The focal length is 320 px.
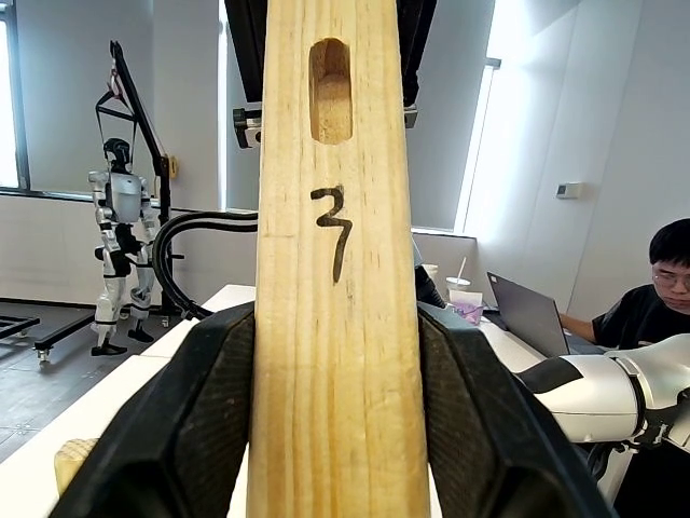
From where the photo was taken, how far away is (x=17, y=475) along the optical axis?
43.4 centimetres

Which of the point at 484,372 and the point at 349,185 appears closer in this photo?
the point at 484,372

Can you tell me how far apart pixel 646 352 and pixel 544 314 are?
612 mm

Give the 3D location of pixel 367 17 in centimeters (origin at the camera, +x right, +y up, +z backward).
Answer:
(0.6, 7.5, -9.3)

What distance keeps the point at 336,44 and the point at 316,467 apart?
11.0cm

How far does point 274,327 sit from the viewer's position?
0.254 ft

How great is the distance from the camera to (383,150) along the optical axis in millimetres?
86

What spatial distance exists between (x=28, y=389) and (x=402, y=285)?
7.618 feet

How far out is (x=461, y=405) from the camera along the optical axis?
64mm

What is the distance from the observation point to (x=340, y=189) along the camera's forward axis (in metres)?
0.084

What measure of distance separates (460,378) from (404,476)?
26mm

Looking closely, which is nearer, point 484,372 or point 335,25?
point 484,372

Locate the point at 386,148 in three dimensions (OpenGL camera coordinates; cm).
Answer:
(1.1, 3.5, -8.6)

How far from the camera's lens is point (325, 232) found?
8.2cm

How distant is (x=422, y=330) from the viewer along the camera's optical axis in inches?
3.18

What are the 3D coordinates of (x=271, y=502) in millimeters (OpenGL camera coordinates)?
(-16, -48, -71)

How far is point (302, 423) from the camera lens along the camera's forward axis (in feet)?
0.240

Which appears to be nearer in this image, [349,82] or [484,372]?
[484,372]

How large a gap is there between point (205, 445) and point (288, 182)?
62 millimetres

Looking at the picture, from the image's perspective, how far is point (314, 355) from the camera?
2.98 inches

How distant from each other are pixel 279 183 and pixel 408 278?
4.1 cm
